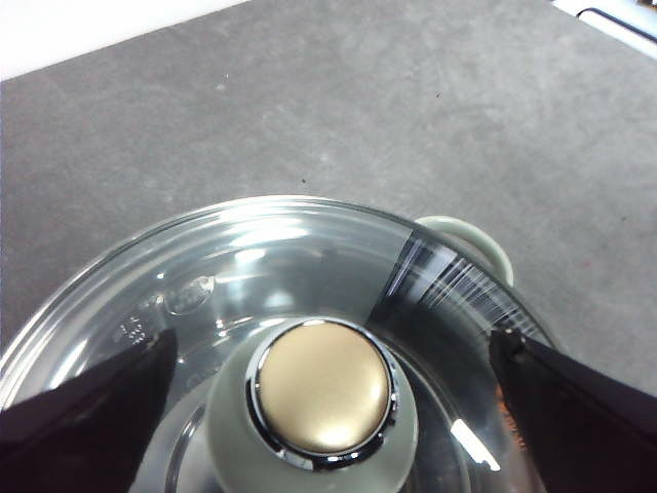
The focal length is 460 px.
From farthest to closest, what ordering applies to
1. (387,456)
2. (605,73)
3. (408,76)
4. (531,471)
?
(605,73) > (408,76) > (531,471) > (387,456)

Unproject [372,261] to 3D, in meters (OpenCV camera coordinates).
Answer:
(0.019, 0.008, 0.247)

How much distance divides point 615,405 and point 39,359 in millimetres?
201

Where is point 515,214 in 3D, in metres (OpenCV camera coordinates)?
(0.179, -0.033, 0.465)

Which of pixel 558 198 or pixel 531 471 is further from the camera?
pixel 558 198

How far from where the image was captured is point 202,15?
0.605 m

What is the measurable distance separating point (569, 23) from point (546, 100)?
0.233 m

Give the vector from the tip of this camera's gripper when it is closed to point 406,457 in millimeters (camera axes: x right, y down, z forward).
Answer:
(23, 41, 17)

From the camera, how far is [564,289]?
41.6 centimetres

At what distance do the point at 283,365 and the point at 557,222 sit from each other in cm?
40.3

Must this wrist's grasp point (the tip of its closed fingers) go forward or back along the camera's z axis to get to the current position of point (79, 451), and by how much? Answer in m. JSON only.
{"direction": "back", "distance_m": 0.044}

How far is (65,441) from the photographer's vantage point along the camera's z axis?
0.277 feet

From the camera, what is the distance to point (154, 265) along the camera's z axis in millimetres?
219

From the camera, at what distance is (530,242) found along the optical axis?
44.5 cm

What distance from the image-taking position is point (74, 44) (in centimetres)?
51.5

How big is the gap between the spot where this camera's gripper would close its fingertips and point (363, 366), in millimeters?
20

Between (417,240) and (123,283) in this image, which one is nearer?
(123,283)

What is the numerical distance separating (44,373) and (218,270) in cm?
8.4

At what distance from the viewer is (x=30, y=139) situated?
0.441 meters

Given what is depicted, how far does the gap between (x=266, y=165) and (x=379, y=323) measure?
25.4 centimetres

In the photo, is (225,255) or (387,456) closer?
(387,456)

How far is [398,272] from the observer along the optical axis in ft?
0.809

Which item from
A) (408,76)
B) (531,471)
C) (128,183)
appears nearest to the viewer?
(531,471)

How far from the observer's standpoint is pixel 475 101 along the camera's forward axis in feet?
1.875

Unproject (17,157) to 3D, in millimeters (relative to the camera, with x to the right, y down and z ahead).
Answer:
(-290, -81, 427)

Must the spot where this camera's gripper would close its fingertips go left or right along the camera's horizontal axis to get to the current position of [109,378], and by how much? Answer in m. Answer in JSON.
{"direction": "left", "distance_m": 0.048}

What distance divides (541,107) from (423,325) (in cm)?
44.7
